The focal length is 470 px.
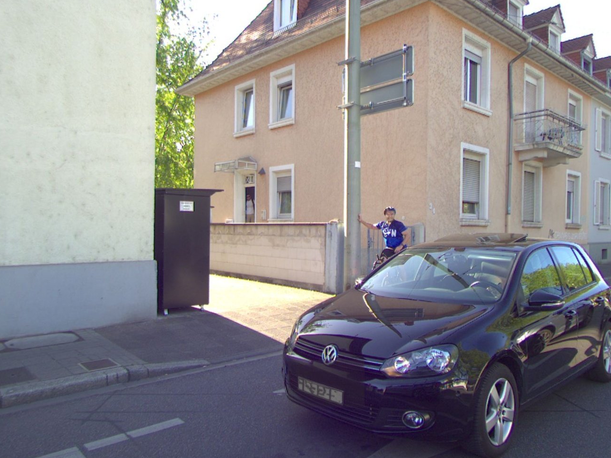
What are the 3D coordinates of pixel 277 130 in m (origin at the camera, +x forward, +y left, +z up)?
(16.61, 1.00, 3.35)

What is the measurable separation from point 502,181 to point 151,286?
1217 centimetres

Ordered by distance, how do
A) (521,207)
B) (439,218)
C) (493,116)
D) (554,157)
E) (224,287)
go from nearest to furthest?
(224,287), (439,218), (493,116), (521,207), (554,157)

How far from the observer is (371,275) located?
4716 millimetres

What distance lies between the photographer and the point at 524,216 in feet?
54.1

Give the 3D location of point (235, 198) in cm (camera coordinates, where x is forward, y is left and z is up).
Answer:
(1845, 280, 115)

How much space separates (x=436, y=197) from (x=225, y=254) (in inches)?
230

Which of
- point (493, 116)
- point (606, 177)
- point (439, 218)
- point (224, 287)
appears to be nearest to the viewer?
point (224, 287)

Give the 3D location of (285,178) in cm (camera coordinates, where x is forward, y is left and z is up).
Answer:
(1665, 72, 172)

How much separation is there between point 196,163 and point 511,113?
41.2 feet

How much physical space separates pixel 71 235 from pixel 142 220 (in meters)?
1.05

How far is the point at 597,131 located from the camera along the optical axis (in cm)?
2172

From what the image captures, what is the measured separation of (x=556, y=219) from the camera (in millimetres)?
18481

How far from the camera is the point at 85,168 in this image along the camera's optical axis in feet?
20.8

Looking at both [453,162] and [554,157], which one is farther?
[554,157]

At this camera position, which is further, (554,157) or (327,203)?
(554,157)

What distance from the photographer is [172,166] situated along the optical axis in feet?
90.1

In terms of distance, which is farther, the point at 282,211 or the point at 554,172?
the point at 554,172

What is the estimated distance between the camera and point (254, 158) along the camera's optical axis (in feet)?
57.4

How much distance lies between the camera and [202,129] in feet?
66.5

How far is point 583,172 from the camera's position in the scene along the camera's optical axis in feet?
67.2

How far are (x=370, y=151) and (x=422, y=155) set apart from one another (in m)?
1.69

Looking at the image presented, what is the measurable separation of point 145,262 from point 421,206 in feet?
25.9
